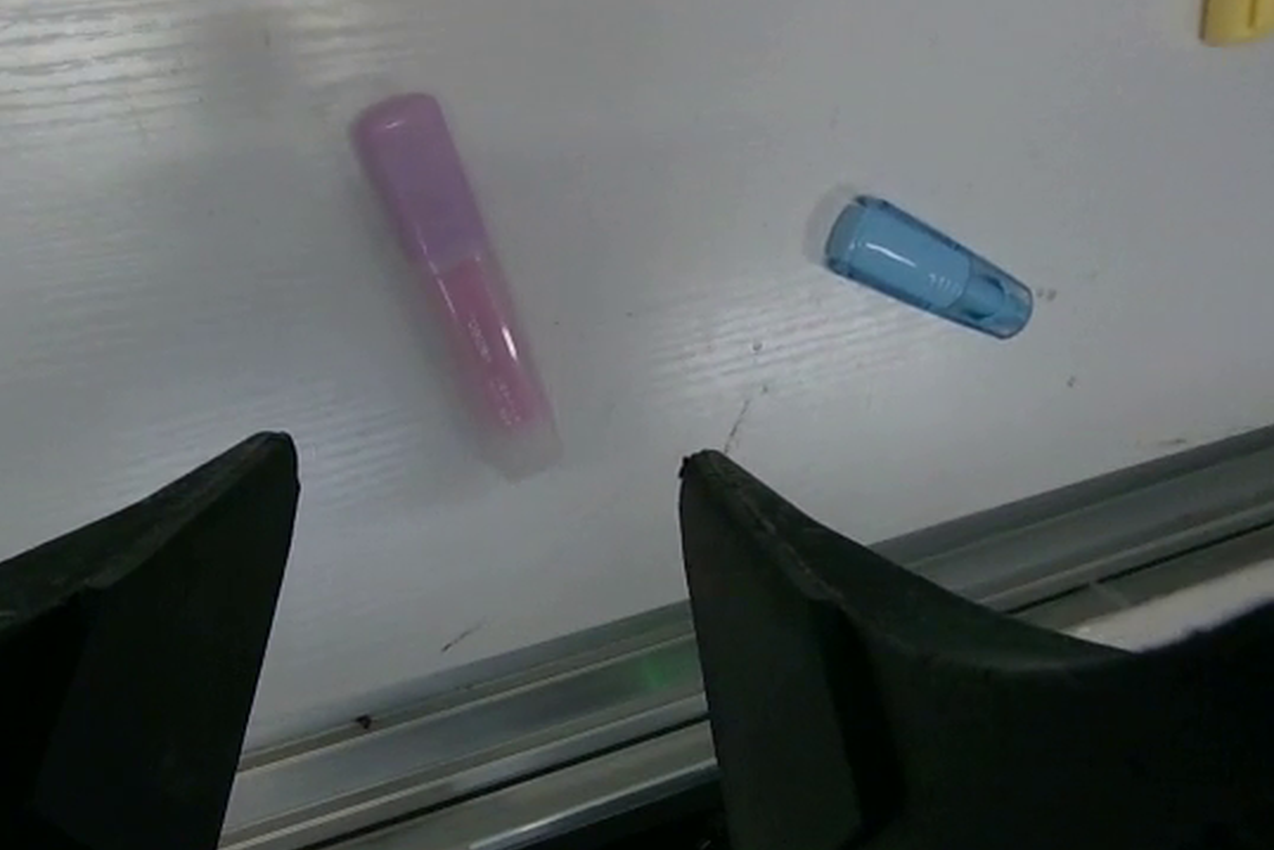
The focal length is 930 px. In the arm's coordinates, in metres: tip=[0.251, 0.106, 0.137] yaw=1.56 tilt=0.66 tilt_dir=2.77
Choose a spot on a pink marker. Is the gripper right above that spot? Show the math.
Pink marker: at (403, 138)
Spot straight below the gripper: (383, 298)
Offset right in the picture ≈ 0.006 m
Offset up in the picture ≈ 0.046 m
Picture right, in the arm's axes = (cos(yaw), sin(yaw)) = (cos(1.56), sin(1.56)) = (0.011, 1.000)
Picture up, in the arm's axes = (-sin(yaw), cos(yaw)) = (-1.000, 0.011)
Move = offset right × picture right + offset up × picture up = 0.006 × (0.011, 1.000) + 0.046 × (-1.000, 0.011) = (-0.046, 0.007) m
Target = tip + move = (0.251, 0.106) + (-0.046, 0.007) = (0.205, 0.113) m
Distance to move = √((-0.046)² + 0.007²) = 0.047 m
Lined up (within 0.02 m)? 0.047 ≥ 0.02, so no
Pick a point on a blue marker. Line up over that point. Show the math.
Blue marker: at (891, 254)
Spot straight below the gripper: (383, 298)
Offset right in the picture ≈ 0.161 m
Offset up in the picture ≈ 0.010 m
Picture right, in the arm's axes = (cos(yaw), sin(yaw)) = (cos(1.56), sin(1.56)) = (0.011, 1.000)
Picture up, in the arm's axes = (-sin(yaw), cos(yaw)) = (-1.000, 0.011)
Move = offset right × picture right + offset up × picture up = 0.161 × (0.011, 1.000) + 0.010 × (-1.000, 0.011) = (-0.008, 0.161) m
Target = tip + move = (0.251, 0.106) + (-0.008, 0.161) = (0.243, 0.267) m
Distance to move = √((-0.008)² + 0.161²) = 0.161 m
Already lined up (within 0.02 m)? 0.161 ≥ 0.02, so no
